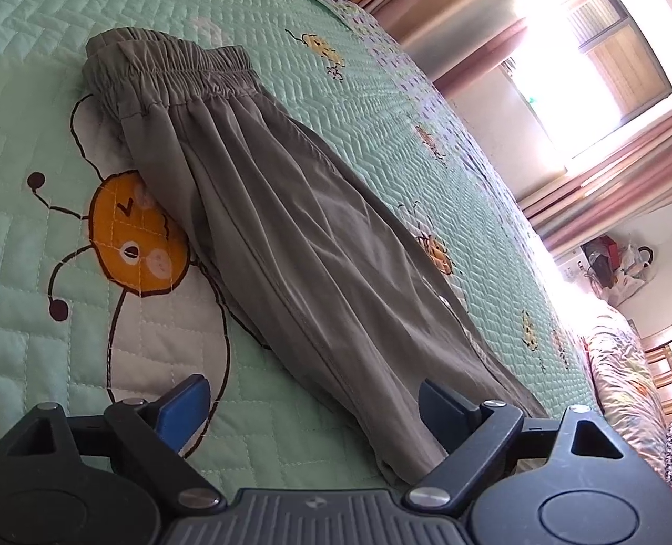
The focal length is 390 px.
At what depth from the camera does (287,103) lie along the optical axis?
0.34m

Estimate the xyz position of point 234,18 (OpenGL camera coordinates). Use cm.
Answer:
(-10.8, 28.7, -36.3)

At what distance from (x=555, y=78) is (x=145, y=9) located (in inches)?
120.93

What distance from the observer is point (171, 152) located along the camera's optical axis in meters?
0.17

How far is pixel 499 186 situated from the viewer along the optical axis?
4.311 feet

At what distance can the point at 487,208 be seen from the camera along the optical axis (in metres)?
0.84

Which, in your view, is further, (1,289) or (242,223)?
(242,223)

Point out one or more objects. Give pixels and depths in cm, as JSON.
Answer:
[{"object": "grey trousers", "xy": [288, 242], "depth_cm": 18.4}]

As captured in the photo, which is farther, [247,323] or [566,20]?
[566,20]

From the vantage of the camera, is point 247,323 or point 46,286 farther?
point 247,323

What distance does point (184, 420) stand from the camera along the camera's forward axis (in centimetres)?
10.6

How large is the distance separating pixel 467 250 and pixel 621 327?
139.1cm

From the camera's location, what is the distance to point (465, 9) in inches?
69.64

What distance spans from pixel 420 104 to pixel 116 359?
1.03 metres

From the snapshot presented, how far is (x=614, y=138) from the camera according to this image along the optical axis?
6.580 ft

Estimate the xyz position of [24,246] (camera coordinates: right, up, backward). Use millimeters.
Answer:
(-111, 11, -109)

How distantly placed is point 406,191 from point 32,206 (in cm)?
38.7

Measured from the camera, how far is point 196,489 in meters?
0.06
